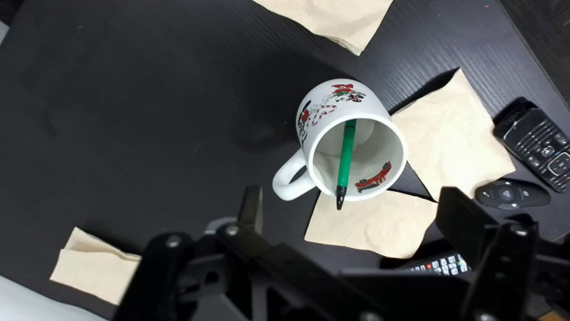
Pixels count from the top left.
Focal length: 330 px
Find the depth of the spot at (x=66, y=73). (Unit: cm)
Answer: I'd say 34.8 cm.
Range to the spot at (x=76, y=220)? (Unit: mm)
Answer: The camera is 437 mm from the spot at (x=76, y=220).
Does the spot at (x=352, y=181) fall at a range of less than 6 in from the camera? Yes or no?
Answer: No.
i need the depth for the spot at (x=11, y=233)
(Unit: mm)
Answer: Estimated at 445 mm.
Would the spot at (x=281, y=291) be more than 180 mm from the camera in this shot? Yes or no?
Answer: No.
